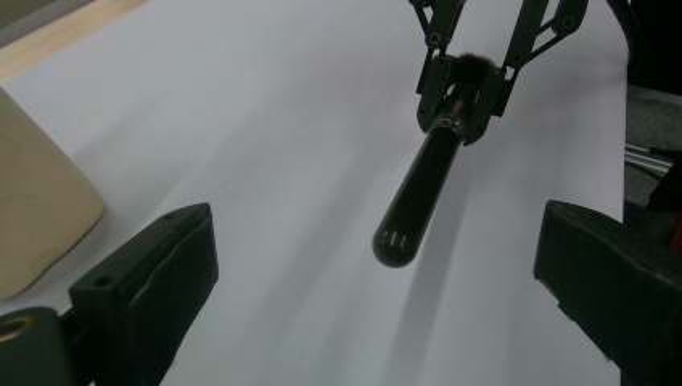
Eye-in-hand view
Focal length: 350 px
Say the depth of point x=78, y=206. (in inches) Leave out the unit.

8.0

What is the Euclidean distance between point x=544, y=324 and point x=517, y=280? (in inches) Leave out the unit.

1.0

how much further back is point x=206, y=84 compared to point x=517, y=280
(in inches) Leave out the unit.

4.2

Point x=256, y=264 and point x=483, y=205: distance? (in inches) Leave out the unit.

6.0

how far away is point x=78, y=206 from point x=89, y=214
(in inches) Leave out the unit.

0.4

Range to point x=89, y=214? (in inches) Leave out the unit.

8.3

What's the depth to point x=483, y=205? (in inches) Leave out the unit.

9.3

